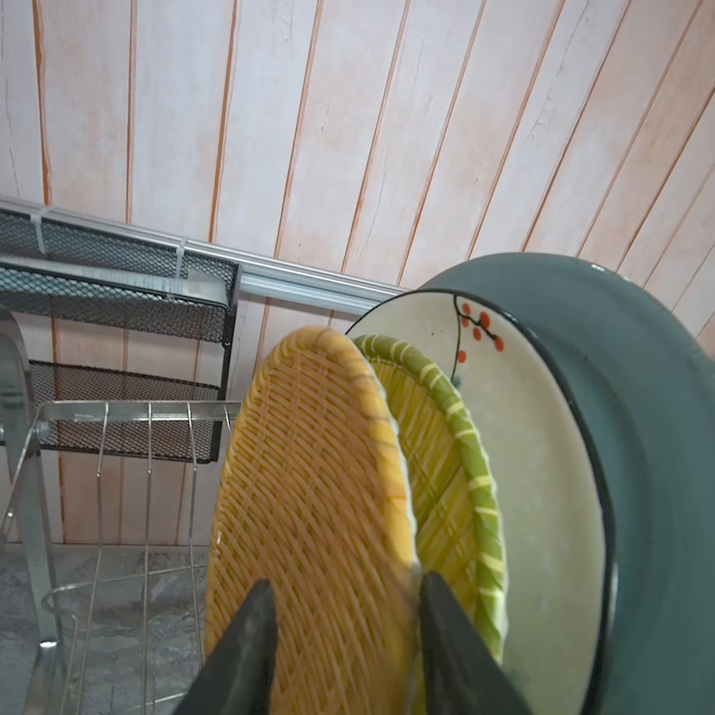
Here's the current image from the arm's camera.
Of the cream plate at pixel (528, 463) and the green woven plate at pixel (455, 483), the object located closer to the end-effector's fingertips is the green woven plate.
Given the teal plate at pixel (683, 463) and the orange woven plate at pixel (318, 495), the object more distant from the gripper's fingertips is the teal plate.
